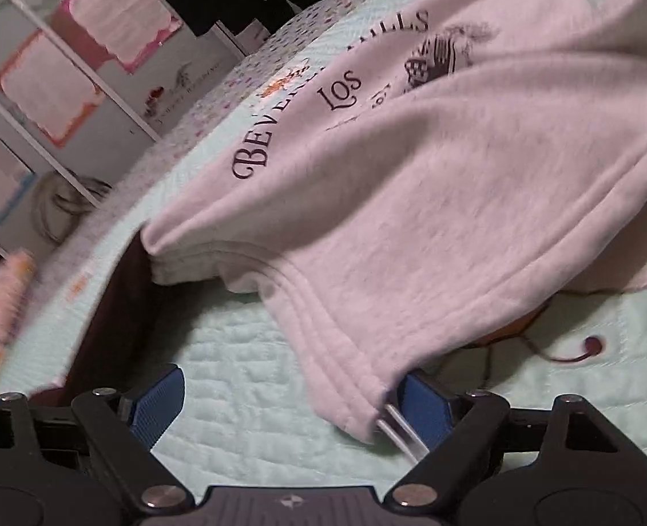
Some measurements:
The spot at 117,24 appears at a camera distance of 1.986 m.
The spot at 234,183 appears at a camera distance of 0.350 m.
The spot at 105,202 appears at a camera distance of 1.465 m.
